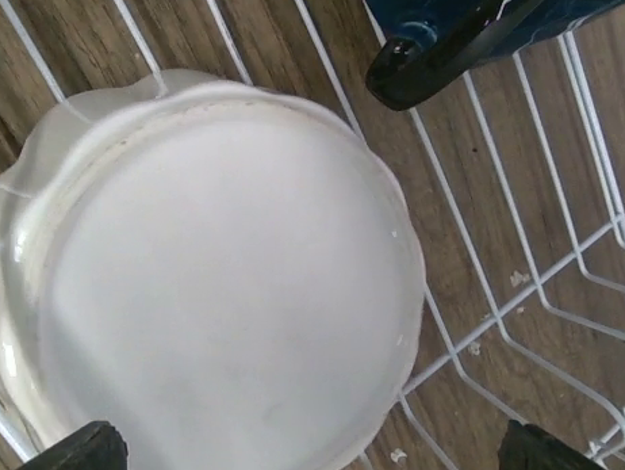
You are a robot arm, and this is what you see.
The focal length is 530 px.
Estimate depth: the point at (8, 57). No need to be exact.
around 6 inches
I'm checking: the small white scalloped dish at (199, 291) further than 12 inches from the camera?
nope
Report the depth value at the point at (457, 176). No need to be exact.
around 10 inches
